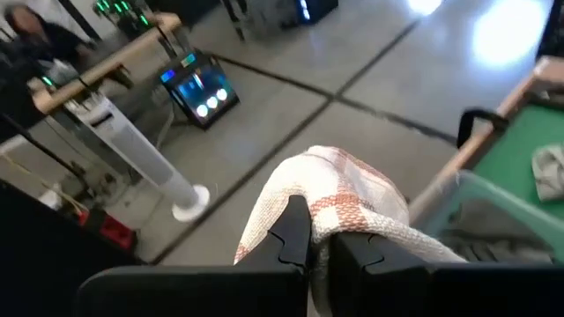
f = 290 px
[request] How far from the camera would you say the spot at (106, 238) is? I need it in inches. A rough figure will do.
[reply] 69 in.
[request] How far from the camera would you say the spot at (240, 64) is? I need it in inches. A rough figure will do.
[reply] 134 in.
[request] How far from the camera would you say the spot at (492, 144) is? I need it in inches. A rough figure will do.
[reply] 26 in.
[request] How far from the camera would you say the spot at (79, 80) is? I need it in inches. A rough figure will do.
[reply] 84 in.
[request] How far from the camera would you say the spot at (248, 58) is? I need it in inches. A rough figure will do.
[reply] 135 in.
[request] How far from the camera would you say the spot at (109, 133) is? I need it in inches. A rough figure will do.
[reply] 59 in.
